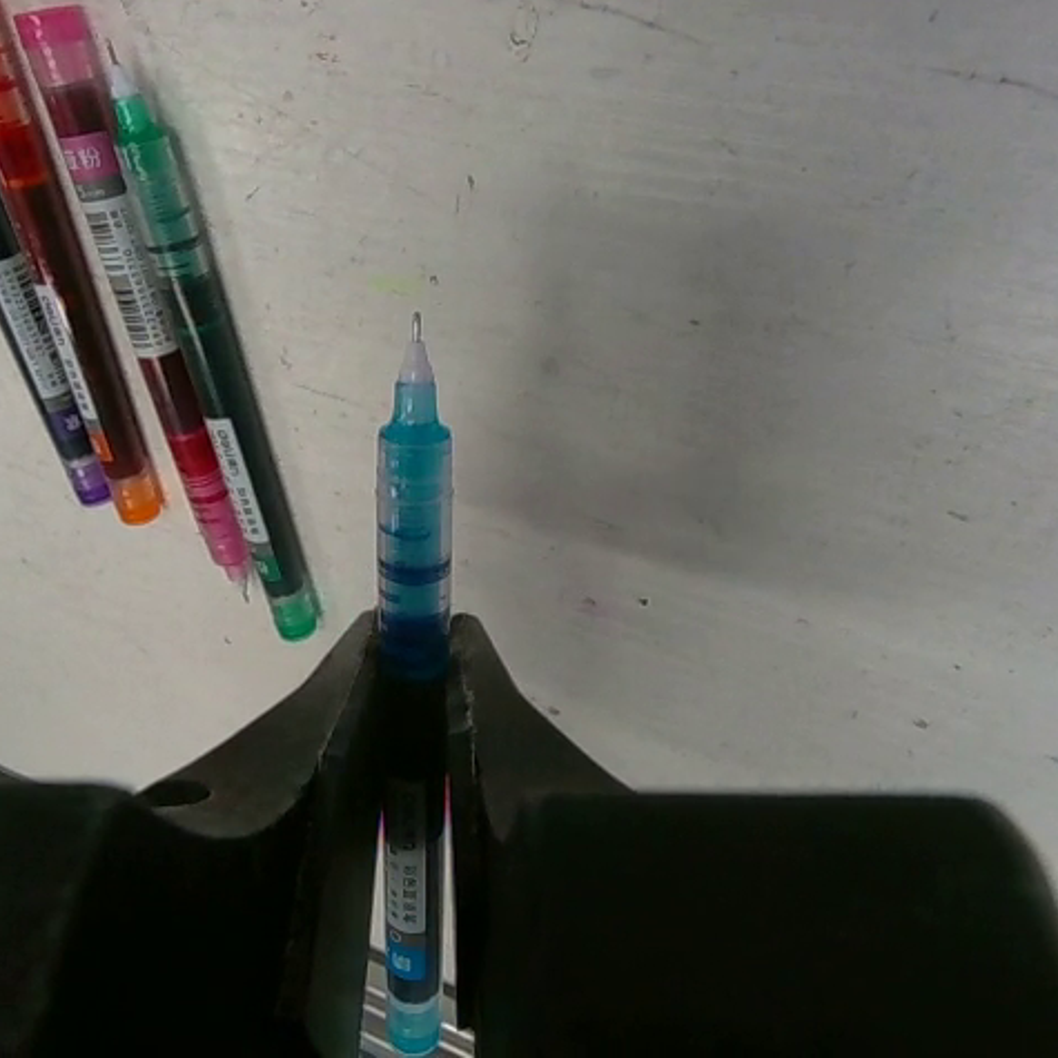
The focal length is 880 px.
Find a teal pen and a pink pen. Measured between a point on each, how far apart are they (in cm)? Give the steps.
Teal pen: at (192, 288), depth ≈ 15.7 cm
Pink pen: at (59, 43), depth ≈ 13.9 cm
Gap in the image plane ≈ 3.9 cm
Depth gap = 15.7 - 13.9 = 1.8 cm
Straight-line distance = sqrt(gap in the image plane^2 + depth gap^2) = sqrt(3.9^2 + 1.8^2) = 4.3 cm
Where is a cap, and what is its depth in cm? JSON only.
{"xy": [136, 495], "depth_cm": 19.8}
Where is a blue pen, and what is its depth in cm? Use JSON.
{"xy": [415, 444], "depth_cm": 10.7}
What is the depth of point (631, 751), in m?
0.19
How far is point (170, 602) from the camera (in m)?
0.23
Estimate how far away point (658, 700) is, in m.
0.18
